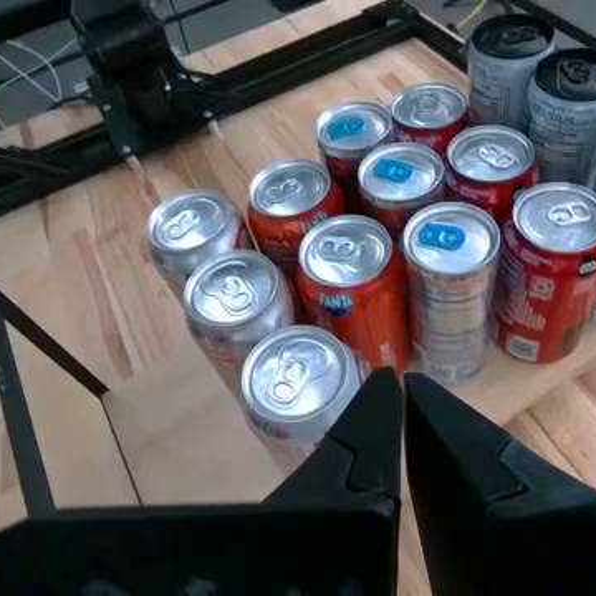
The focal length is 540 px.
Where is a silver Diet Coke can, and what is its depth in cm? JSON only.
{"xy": [197, 230], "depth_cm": 33.6}
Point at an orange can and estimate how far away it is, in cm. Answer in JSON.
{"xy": [353, 267], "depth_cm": 30.4}
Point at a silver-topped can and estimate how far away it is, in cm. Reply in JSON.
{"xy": [452, 240], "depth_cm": 29.2}
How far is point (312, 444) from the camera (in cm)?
26.3
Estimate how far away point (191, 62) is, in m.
0.79
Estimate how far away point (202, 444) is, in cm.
38.3
